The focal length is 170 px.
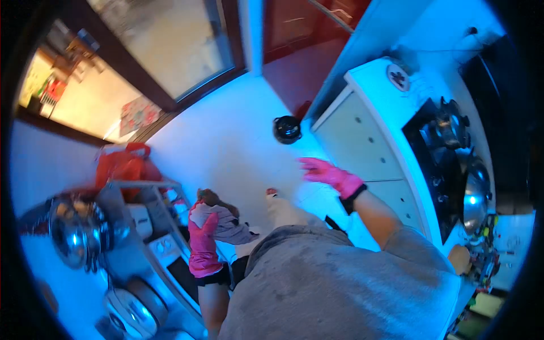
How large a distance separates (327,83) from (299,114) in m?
0.449

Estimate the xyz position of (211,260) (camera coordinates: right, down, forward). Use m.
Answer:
(-0.159, 0.234, 0.360)

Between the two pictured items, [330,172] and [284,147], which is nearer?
[330,172]

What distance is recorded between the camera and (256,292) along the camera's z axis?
0.212m

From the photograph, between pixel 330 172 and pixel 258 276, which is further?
pixel 330 172

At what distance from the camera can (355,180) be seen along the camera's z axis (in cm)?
43.7

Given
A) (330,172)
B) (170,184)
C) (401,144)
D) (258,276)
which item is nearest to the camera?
(258,276)

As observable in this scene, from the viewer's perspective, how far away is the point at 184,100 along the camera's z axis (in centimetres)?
161.1

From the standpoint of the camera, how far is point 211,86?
5.269 feet

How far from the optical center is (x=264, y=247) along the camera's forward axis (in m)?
0.439

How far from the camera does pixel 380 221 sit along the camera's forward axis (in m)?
0.352

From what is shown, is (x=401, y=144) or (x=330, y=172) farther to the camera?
(x=401, y=144)

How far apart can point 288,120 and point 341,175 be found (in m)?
0.852

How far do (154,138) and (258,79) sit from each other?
1.010 m

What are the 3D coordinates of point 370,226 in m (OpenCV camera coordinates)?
(0.235, 0.153, 0.369)

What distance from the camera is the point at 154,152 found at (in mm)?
1180

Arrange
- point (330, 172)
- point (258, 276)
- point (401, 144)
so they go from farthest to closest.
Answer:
point (401, 144) → point (330, 172) → point (258, 276)

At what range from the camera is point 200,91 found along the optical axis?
1580mm

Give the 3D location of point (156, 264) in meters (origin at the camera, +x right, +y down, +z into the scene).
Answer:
(-0.516, 0.427, 0.527)

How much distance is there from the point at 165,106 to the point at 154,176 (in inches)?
36.90

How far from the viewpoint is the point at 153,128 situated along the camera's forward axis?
1.224 meters

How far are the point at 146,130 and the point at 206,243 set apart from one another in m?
1.422

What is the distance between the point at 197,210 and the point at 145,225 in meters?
0.663
